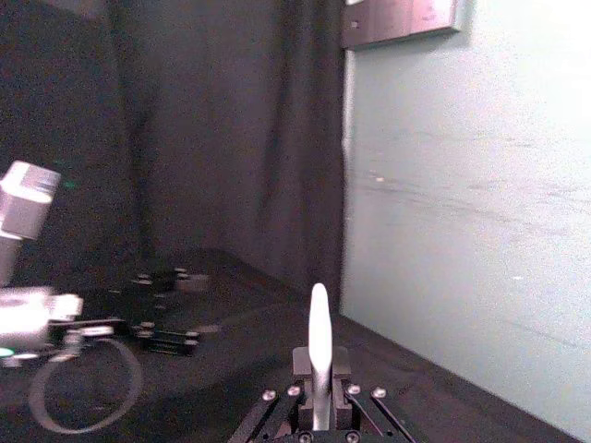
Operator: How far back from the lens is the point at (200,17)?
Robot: 73.1cm.
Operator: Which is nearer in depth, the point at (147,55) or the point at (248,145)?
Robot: The point at (147,55).
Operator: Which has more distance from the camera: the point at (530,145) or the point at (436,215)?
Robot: The point at (436,215).
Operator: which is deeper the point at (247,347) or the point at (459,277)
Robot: The point at (459,277).
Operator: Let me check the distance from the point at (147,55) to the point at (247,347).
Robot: 58.4cm.
